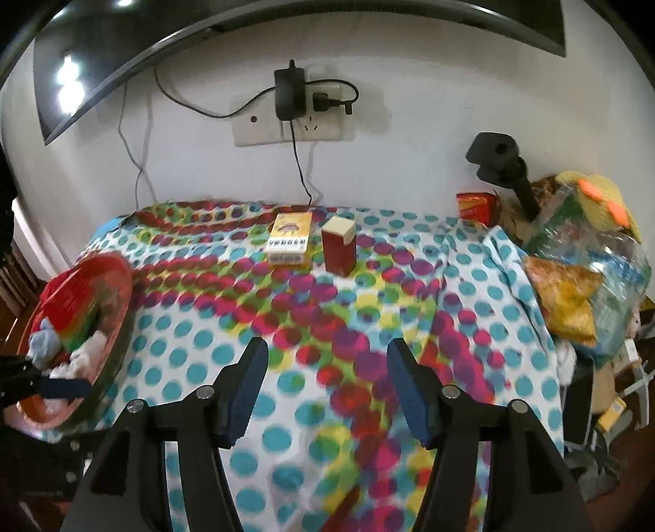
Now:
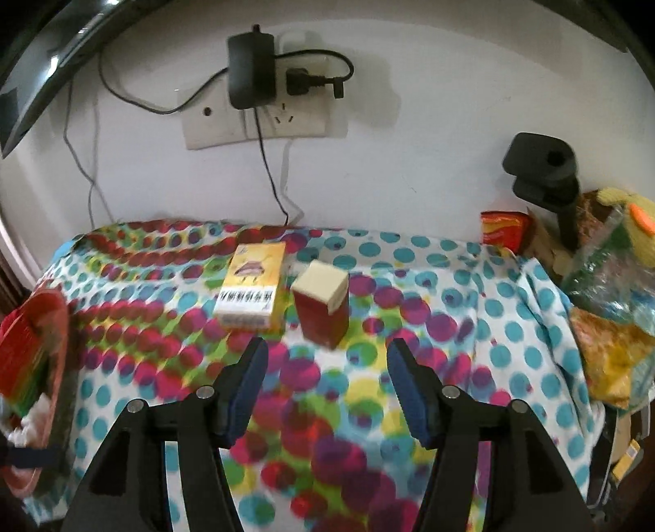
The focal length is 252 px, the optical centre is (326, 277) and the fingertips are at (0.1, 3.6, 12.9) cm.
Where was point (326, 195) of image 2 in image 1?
[340, 182]
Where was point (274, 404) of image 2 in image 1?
[306, 310]
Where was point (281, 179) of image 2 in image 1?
[307, 170]
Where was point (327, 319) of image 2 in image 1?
[343, 249]
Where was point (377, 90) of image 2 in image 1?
[375, 107]
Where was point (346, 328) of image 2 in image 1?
[354, 265]
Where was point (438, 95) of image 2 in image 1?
[418, 109]
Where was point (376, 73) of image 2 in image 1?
[374, 95]
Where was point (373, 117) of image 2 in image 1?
[373, 126]
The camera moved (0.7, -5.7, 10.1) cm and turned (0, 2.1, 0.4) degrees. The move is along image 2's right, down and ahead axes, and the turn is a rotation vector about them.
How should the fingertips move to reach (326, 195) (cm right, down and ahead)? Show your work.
In image 1: (340, 182)
Lens distortion: too large to triangulate
Depth by eye ≈ 27.8 cm
Right of the camera ≈ 0.0 cm
Down from the camera ≈ -9.4 cm
From the fingertips = (right, down, depth) − fingertips = (0.0, -9.4, 27.8) − (0.1, 3.6, 12.9) = (-0.1, -13.0, 14.9) cm
Between the fingers? no
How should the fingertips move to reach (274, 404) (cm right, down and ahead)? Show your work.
In image 1: (306, 310)
Lens distortion: too large to triangulate
Depth by eye ≈ 16.2 cm
Right of the camera ≈ -3.8 cm
Down from the camera ≈ 9.1 cm
From the fingertips = (right, down, depth) − fingertips = (-3.8, 9.1, 16.2) − (0.1, 3.6, 12.9) = (-3.9, 5.5, 3.3) cm
Between the fingers? no
